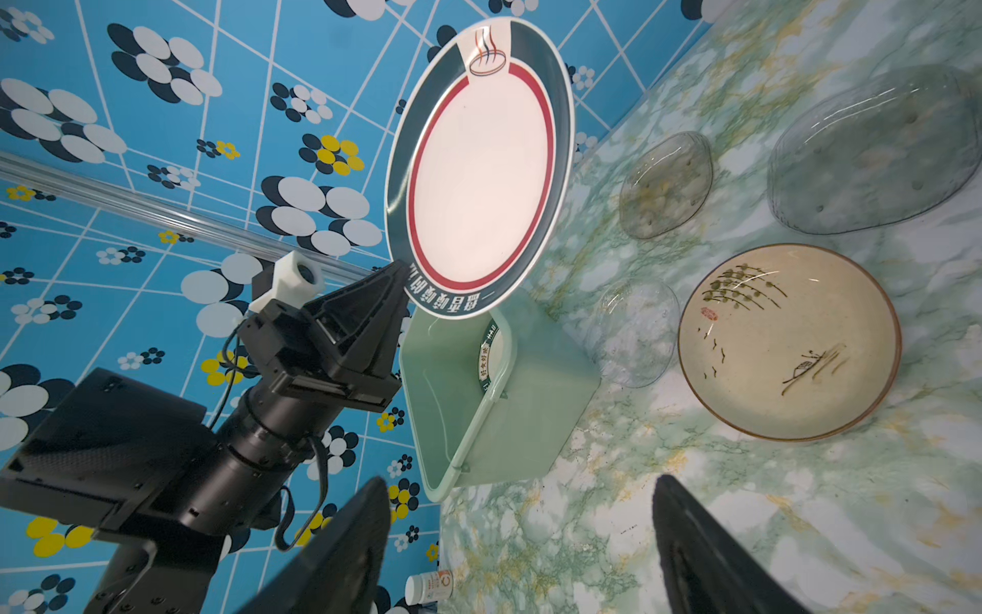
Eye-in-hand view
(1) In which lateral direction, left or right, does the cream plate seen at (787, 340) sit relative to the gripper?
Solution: Right.
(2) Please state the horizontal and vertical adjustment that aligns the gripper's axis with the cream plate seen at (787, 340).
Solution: Right 27.0 centimetres / down 9.5 centimetres.
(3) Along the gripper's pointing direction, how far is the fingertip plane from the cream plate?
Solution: 22.5 centimetres.
